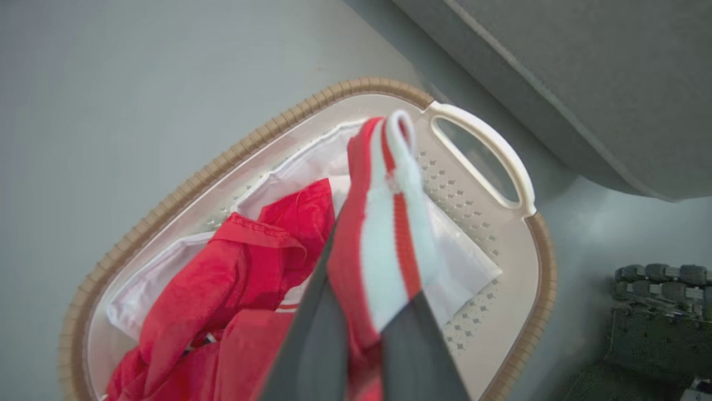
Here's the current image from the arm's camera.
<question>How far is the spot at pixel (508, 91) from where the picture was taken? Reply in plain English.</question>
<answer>The camera is 303 mm from the spot at pixel (508, 91).</answer>
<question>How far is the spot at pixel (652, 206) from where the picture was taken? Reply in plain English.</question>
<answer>The camera is 417 mm from the spot at pixel (652, 206).</answer>
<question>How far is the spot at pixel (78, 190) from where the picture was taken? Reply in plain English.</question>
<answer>The camera is 288 mm from the spot at pixel (78, 190).</answer>
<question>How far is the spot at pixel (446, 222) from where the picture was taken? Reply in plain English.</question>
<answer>The camera is 273 mm from the spot at pixel (446, 222).</answer>
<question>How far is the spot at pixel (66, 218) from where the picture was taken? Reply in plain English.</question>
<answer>The camera is 281 mm from the spot at pixel (66, 218).</answer>
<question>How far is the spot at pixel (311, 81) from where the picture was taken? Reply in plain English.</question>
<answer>The camera is 374 mm from the spot at pixel (311, 81).</answer>
